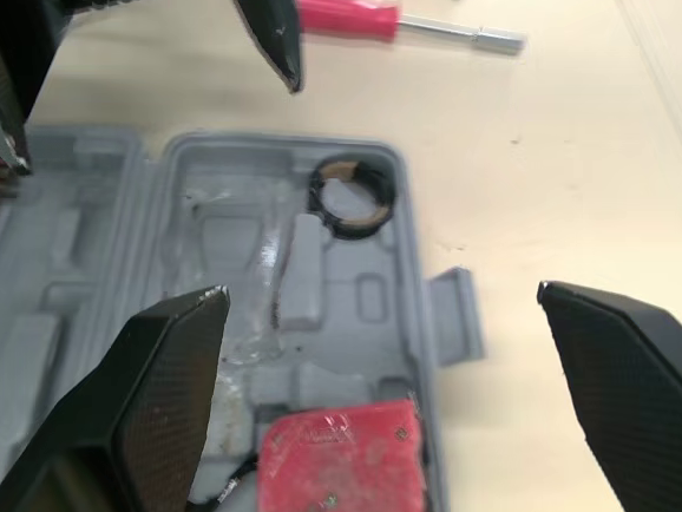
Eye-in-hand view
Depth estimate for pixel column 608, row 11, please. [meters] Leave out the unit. 0.339
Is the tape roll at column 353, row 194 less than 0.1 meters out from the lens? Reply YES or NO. NO
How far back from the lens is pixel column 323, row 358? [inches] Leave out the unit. 7.6
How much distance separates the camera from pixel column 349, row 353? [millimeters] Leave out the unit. 194
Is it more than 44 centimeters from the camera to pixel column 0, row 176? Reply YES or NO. NO
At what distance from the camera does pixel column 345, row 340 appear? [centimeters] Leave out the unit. 19.7
